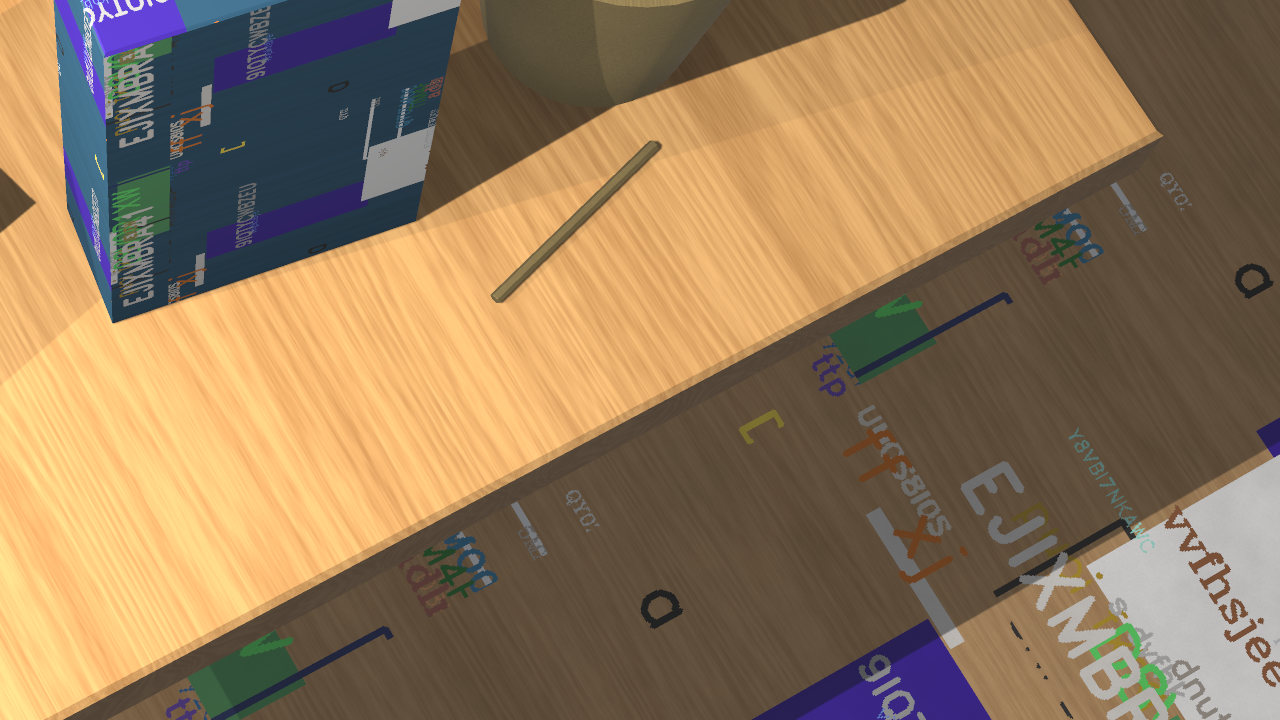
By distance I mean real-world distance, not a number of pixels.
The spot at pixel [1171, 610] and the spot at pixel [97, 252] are 82.7 centimetres apart.
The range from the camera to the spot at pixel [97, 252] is 84.2 centimetres.
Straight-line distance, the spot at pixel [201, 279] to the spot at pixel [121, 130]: 11.9 centimetres.
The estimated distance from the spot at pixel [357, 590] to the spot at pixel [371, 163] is 67.5 centimetres.
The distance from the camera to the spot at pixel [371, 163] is 83.4 centimetres.
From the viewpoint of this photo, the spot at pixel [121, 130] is 74.7 centimetres away.
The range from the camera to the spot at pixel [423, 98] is 80.7 centimetres.
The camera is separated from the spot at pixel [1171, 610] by 154.3 centimetres.
